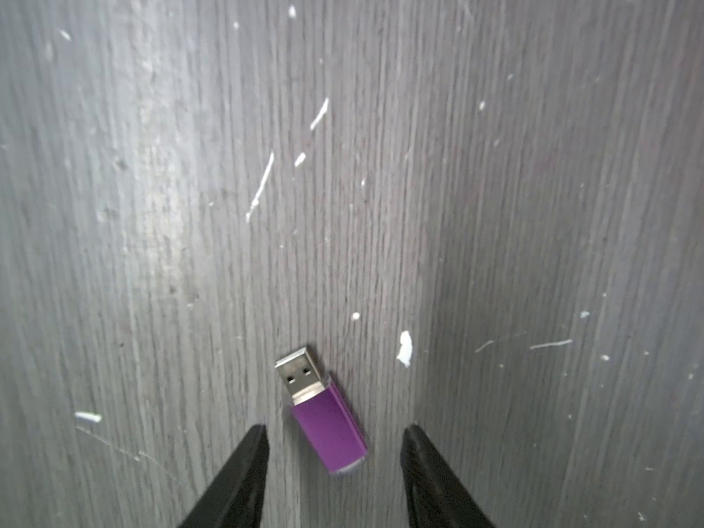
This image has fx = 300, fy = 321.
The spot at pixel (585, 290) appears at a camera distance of 11.2 cm.
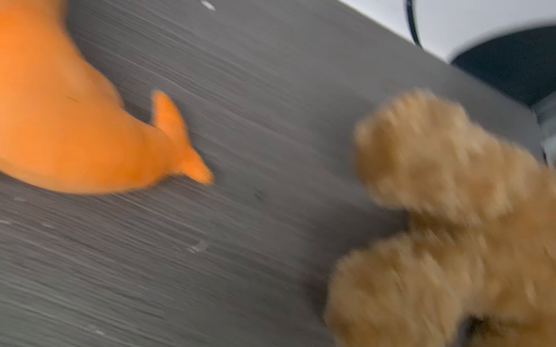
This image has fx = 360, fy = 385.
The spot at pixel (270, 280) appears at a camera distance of 23.1 cm.
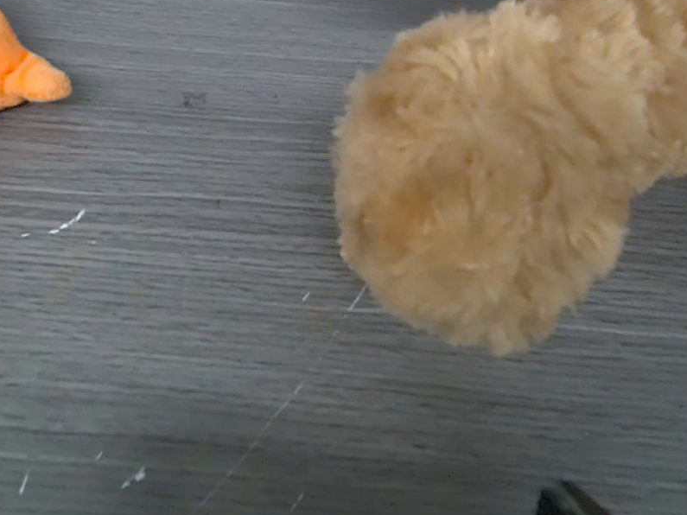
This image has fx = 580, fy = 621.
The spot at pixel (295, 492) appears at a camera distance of 14.3 cm.
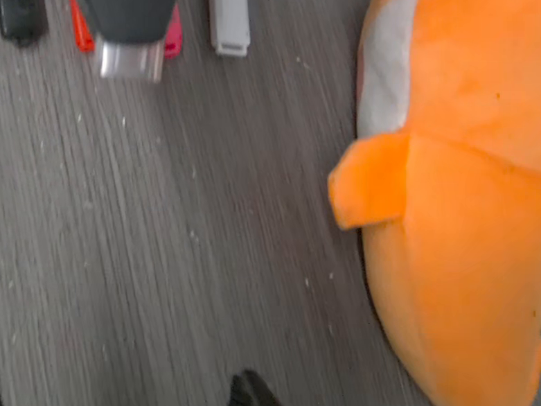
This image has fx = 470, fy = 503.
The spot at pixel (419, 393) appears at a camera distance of 26.3 cm.
